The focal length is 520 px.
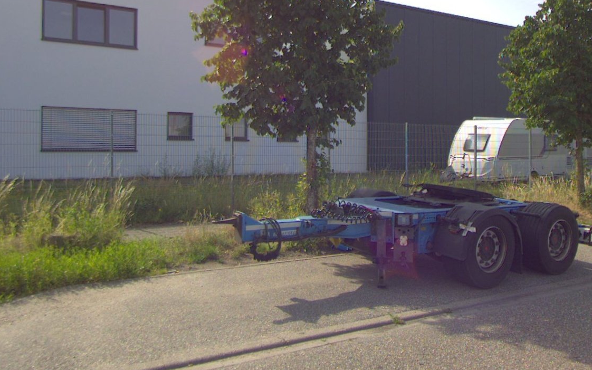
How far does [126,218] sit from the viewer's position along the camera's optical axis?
10198mm

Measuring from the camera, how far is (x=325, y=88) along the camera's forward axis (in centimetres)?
836

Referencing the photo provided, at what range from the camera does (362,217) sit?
20.2 ft

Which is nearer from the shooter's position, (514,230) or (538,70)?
(514,230)

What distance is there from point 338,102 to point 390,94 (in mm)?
18088

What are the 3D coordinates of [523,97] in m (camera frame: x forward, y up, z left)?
(11.63, 1.94, -5.26)

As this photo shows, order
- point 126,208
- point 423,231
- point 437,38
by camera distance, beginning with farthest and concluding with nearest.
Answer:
point 437,38 → point 126,208 → point 423,231

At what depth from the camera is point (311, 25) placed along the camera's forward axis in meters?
7.73

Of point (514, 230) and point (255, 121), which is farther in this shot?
point (255, 121)

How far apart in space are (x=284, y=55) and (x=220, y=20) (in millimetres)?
1108

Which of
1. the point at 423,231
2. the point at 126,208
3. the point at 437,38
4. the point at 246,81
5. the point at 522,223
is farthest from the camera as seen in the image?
the point at 437,38

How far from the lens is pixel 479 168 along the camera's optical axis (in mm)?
18182

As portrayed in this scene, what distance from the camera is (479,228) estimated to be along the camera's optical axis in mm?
5881

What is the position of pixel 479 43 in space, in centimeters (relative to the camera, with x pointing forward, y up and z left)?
(2898, 784, -1059)

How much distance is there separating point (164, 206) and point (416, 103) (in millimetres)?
18956

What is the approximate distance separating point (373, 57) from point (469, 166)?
7.72 metres

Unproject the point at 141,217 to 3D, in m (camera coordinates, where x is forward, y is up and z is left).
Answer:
(10.62, -0.60, 3.06)

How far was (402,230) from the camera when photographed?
19.6ft

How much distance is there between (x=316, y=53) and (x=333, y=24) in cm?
65

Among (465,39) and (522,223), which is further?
(465,39)

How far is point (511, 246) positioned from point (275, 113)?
14.5 feet

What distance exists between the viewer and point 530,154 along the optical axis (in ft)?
62.6

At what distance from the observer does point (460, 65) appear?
28.4m
